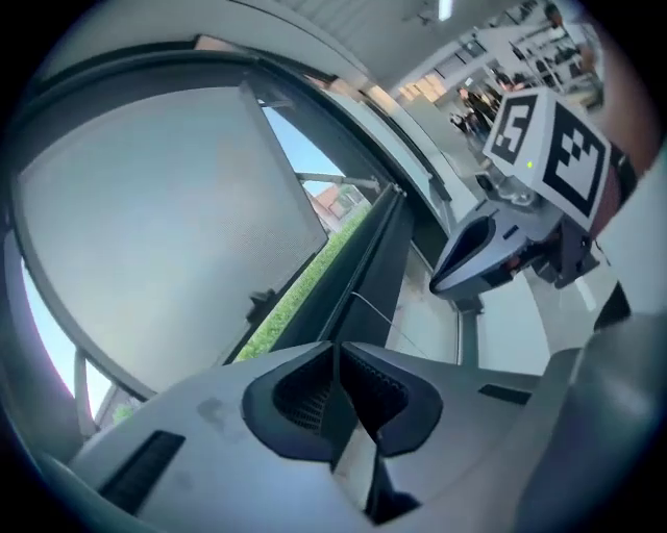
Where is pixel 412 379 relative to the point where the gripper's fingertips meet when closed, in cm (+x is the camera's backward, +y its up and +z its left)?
(5.4, 0.3, -2.5)

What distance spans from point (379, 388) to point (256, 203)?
1.818ft

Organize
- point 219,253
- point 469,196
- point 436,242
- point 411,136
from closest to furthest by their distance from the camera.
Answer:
point 219,253
point 436,242
point 469,196
point 411,136

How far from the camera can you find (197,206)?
0.319 metres

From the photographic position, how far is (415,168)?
1.507m

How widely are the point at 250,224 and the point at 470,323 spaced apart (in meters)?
1.005

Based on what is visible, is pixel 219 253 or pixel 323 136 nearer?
pixel 219 253

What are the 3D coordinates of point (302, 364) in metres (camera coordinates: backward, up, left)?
(-0.073, -0.051, 0.017)

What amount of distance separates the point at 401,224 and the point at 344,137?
0.325m

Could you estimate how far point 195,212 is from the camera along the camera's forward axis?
1.036ft

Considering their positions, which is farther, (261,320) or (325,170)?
(325,170)

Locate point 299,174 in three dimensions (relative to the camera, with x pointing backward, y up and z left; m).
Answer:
(-0.549, 0.353, 0.142)

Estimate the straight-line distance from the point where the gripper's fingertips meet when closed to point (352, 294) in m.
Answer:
0.068

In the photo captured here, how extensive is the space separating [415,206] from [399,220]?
188mm

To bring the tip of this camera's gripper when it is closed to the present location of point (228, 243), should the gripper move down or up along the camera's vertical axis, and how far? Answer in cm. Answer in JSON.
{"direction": "up", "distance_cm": 11.7}

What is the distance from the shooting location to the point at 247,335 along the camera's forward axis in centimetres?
38.4

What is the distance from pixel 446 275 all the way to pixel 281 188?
593mm

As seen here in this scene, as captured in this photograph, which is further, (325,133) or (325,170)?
(325,170)

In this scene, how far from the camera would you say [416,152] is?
1.726 m

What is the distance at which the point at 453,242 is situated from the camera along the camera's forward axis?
0.148 metres

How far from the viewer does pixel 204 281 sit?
330 mm

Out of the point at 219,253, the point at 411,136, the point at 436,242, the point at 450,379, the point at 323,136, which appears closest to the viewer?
the point at 450,379

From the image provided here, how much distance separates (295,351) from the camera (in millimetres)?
86

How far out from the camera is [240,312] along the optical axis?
395mm

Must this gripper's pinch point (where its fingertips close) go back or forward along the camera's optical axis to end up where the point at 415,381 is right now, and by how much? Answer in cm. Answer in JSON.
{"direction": "back", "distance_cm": 5.5}

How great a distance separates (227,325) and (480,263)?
1.676 ft

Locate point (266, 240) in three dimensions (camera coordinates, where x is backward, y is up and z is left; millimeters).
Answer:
(-487, 81, 230)
